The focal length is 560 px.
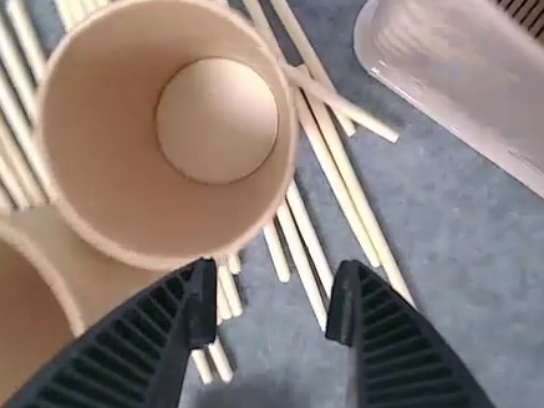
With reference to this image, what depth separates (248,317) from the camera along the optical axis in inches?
10.28

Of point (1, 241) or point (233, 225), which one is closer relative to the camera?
point (233, 225)

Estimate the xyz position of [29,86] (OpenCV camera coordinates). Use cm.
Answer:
(-11.0, -5.3, 25.1)

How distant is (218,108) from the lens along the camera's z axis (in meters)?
0.246

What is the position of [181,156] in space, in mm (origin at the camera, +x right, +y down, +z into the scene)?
(-41, -21, 250)

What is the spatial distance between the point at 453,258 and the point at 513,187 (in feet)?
0.129

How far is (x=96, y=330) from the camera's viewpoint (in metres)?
0.101

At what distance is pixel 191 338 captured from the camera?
11.9cm

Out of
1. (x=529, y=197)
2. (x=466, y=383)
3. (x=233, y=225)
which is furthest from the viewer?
(x=529, y=197)

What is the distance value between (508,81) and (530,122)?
1.08 inches

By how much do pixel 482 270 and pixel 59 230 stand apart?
6.96 inches

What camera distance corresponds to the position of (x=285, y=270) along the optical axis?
253 millimetres

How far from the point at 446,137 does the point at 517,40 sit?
15.5cm

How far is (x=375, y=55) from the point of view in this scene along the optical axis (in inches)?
9.08

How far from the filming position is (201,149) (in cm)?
24.9

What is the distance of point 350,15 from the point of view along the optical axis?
0.239m

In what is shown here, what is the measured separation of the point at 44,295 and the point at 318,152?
0.130 m

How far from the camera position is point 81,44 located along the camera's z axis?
0.166 metres

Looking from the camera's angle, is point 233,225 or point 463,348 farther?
point 463,348

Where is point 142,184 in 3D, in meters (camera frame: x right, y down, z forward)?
(-0.049, -0.007, 0.212)

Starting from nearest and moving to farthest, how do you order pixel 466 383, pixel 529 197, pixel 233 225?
pixel 466 383 < pixel 233 225 < pixel 529 197

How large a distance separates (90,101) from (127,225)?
0.151 ft
